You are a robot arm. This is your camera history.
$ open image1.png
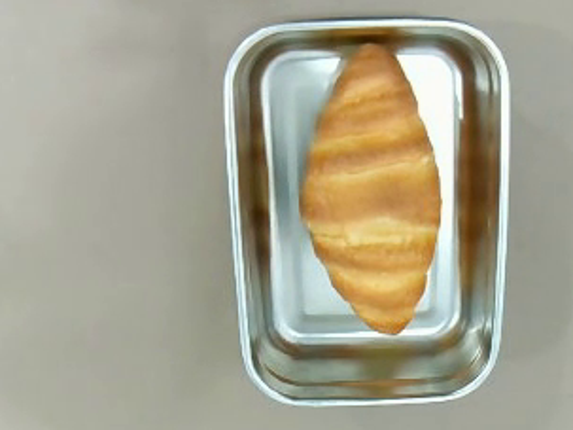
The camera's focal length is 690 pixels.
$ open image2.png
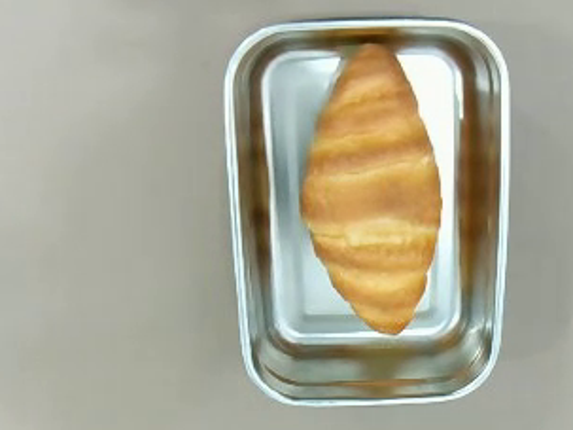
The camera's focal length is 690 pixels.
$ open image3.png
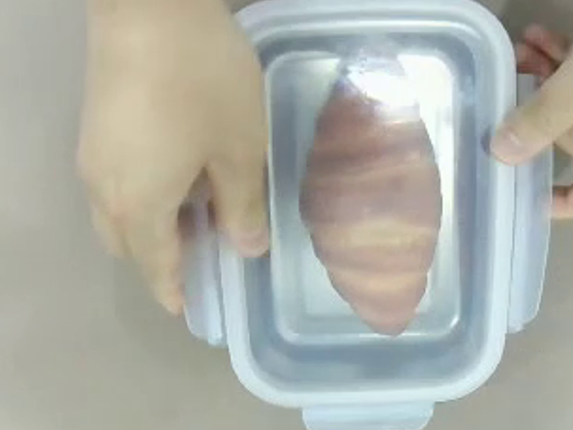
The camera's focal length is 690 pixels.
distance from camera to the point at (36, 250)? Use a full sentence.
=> The depth at the point at (36, 250) is 0.381 m.
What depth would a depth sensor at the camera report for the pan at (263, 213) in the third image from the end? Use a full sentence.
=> From the lens, the pan at (263, 213) in the third image from the end is about 0.360 m away.
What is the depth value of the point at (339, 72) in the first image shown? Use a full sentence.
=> Seen from the camera, the point at (339, 72) in the first image shown lies at a depth of 0.346 m.
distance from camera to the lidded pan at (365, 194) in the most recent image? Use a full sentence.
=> The distance between the lens and the lidded pan at (365, 194) in the most recent image is 0.315 m.
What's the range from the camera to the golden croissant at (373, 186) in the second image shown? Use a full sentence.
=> Relative to the camera, the golden croissant at (373, 186) in the second image shown sits at a depth of 0.313 m.
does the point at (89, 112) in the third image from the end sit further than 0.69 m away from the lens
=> no
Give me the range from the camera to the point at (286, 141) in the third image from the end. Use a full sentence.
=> The point at (286, 141) in the third image from the end has a depth from the camera of 0.357 m.
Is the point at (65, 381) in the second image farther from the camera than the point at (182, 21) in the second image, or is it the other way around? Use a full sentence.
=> Of the point at (65, 381) in the second image and the point at (182, 21) in the second image, the one sitting further away is the point at (65, 381) in the second image.
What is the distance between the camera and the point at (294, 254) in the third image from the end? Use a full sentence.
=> The point at (294, 254) in the third image from the end has a depth from the camera of 0.374 m.
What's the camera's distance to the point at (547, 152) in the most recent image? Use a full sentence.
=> From where the picture was taken, the point at (547, 152) in the most recent image is about 0.297 m away.
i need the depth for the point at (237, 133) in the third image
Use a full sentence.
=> As far as I can tell, the point at (237, 133) in the third image is 0.249 m from the camera.
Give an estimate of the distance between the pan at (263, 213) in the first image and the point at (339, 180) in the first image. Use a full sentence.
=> The vector from the pan at (263, 213) in the first image to the point at (339, 180) in the first image has a length of 0.057 m.
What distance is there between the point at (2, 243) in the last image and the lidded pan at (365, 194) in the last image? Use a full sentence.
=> The segment joining the point at (2, 243) in the last image and the lidded pan at (365, 194) in the last image has a length of 0.216 m.
